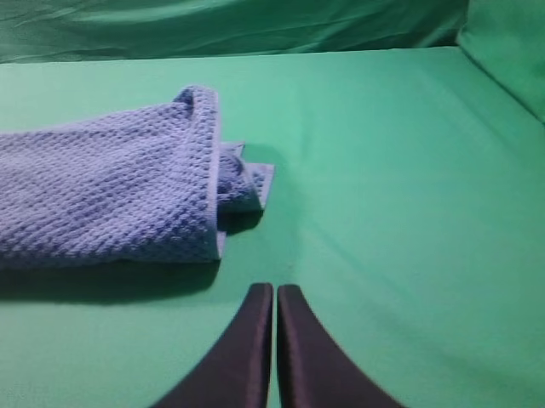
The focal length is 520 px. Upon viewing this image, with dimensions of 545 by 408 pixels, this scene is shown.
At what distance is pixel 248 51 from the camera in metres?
0.814

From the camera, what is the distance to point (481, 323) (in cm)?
31.7

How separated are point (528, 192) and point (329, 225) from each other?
17.1cm

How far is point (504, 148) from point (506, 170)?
39 mm

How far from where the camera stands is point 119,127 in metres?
0.451

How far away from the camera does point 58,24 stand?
33.18 inches

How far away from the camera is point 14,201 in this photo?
37.5cm

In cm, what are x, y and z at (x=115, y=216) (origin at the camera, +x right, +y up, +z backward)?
(-9.9, 0.2, -34.6)

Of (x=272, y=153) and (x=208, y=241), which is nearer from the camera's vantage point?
(x=208, y=241)

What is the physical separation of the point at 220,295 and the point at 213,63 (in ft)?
1.367

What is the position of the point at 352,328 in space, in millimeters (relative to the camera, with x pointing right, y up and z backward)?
(54, -66, -313)

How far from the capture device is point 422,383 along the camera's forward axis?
0.930 feet

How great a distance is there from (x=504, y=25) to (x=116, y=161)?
1.524 ft

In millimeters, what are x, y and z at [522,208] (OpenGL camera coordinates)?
(202, 8, -407)

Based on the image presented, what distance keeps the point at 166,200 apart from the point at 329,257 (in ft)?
0.391

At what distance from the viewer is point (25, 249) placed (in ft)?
1.086

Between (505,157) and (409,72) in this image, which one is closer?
(505,157)

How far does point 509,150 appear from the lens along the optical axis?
1.562ft

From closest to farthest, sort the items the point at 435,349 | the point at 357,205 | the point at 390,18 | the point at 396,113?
the point at 435,349, the point at 357,205, the point at 396,113, the point at 390,18

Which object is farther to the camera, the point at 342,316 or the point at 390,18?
the point at 390,18

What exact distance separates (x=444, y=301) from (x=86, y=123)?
13.33 inches

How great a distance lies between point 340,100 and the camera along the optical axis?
0.561m

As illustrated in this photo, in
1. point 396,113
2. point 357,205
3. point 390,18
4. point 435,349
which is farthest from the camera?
point 390,18
